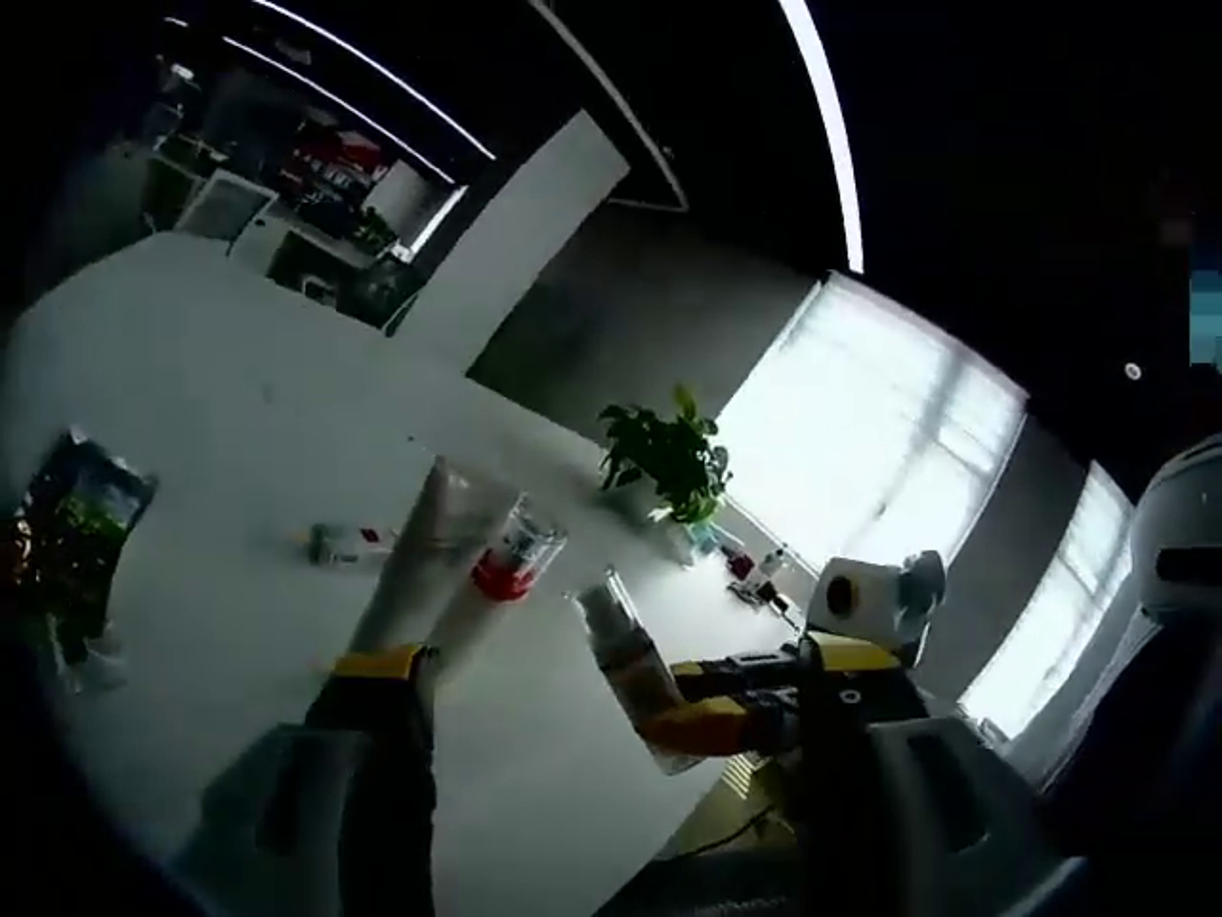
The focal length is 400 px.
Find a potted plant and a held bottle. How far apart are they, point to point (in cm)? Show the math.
Potted plant: at (669, 459), depth: about 102.5 cm
Held bottle: at (615, 640), depth: about 16.8 cm
Difference in the image plane: about 15.4 cm
Depth difference = 102.5 - 16.8 = 85.7 cm
Straight-line distance = sqrt(difference in the image plane^2 + depth difference^2) = sqrt(15.4^2 + 85.7^2) = 87.1 cm
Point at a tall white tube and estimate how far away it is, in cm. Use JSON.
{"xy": [443, 545], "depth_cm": 17.1}
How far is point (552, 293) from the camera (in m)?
3.813
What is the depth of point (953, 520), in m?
1.792
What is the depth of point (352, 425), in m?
0.468
